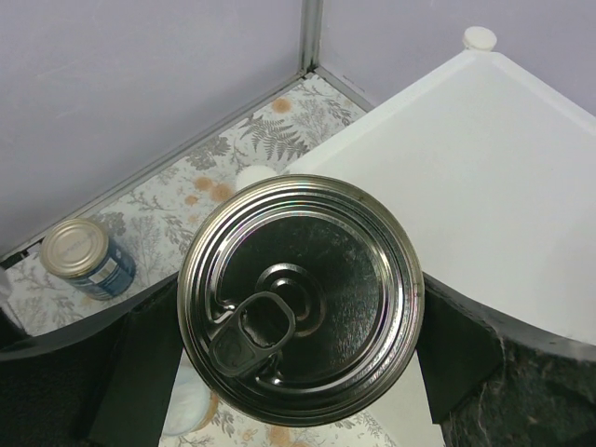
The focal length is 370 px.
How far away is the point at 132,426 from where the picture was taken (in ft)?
0.297

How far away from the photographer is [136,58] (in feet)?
1.775

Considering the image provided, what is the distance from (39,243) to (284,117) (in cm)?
49.1

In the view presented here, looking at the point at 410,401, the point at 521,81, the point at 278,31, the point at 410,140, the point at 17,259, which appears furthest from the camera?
the point at 278,31

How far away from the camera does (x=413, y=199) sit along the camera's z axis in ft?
0.982

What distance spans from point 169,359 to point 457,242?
0.786ft

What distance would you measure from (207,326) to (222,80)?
67.2cm

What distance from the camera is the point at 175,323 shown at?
11.8cm

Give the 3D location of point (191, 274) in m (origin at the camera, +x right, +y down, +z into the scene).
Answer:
(-0.036, 0.015, 0.119)

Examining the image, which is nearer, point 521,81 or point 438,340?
point 438,340

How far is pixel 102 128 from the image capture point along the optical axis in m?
0.582

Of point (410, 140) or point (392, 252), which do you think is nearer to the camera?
point (392, 252)

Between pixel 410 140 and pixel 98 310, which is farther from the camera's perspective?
pixel 98 310

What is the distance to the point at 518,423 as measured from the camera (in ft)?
0.225

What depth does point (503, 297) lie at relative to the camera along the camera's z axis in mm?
270

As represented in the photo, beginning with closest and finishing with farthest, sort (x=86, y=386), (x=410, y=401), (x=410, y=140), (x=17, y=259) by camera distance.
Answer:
1. (x=86, y=386)
2. (x=410, y=140)
3. (x=410, y=401)
4. (x=17, y=259)

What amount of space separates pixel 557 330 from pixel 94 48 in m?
0.610

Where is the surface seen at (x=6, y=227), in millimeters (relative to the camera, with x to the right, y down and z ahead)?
(-477, 0, 582)

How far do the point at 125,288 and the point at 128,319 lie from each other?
519 millimetres

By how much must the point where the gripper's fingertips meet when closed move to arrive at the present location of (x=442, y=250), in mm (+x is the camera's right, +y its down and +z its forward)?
(110, -1, 132)

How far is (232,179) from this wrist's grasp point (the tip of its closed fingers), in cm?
53.7

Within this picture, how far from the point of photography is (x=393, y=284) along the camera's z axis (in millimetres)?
114

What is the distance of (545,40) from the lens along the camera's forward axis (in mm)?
466

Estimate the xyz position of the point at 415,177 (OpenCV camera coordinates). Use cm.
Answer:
(9.7, -4.3, 31.0)

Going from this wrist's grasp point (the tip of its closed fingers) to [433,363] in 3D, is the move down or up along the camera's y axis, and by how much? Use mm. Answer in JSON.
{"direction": "down", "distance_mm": 23}

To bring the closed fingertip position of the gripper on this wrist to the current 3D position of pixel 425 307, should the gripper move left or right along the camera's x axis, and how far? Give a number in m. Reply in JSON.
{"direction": "right", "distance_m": 0.040}

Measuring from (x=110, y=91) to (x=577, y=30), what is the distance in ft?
2.082
